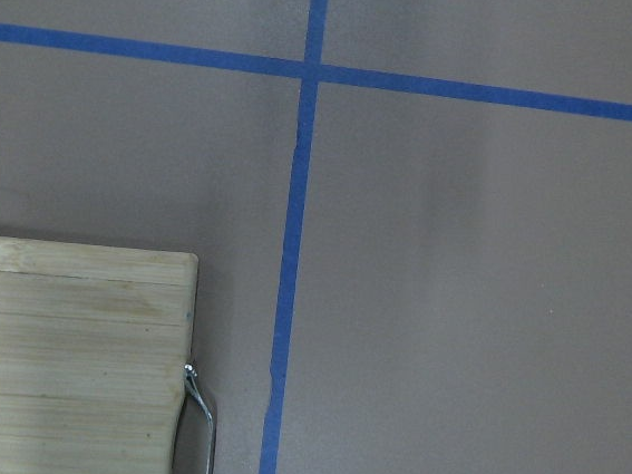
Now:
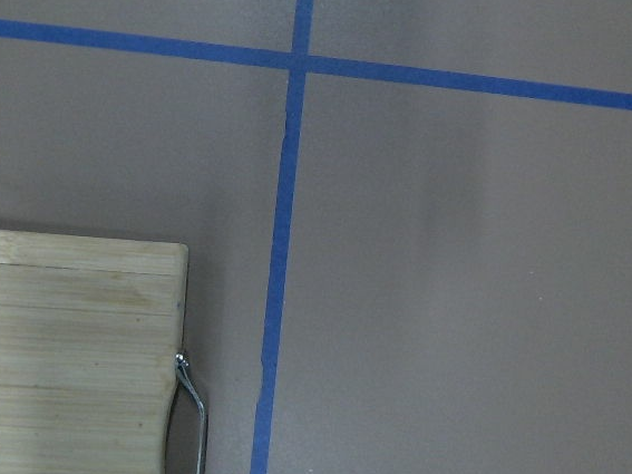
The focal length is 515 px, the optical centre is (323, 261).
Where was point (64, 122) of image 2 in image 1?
[73, 129]
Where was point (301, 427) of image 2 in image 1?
[309, 438]
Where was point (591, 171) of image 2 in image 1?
[602, 183]
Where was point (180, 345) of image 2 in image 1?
[188, 355]
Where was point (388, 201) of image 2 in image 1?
[399, 211]
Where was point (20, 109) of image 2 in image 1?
[29, 116]
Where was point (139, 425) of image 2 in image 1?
[148, 436]
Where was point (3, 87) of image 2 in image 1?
[13, 93]
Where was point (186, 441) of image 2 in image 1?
[194, 451]
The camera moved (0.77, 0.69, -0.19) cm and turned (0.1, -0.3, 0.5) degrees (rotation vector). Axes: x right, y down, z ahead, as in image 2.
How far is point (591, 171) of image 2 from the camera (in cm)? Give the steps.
Match in image 1: (602, 183)
Lens distortion: small
Corrected for the turn = (602, 183) rotated by (-0.1, 0.3, -0.5) degrees = (605, 181)
Parallax in x = 605 - 591 = 14 px
Pixels from centre = 605 - 323 = 282 px
Depth = (focal length × move right - pixels from centre × move ahead) / parallax = (515 × 0.77 - 282 × (-0.19)) / 14 = (396.55 - (-53.58)) / 14 = 450.13 / 14 = 32.2 cm
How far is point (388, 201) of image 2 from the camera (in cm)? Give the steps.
Match in image 1: (399, 211)
Lens distortion: small
Corrected for the turn = (399, 211) rotated by (-0.1, 0.3, -0.5) degrees = (401, 211)
Parallax in x = 401 - 388 = 13 px
Pixels from centre = 401 - 323 = 78 px
Depth = (focal length × move right - pixels from centre × move ahead) / parallax = (515 × 0.77 - 78 × (-0.19)) / 13 = (396.55 - (-14.82)) / 13 = 411.37 / 13 = 31.6 cm
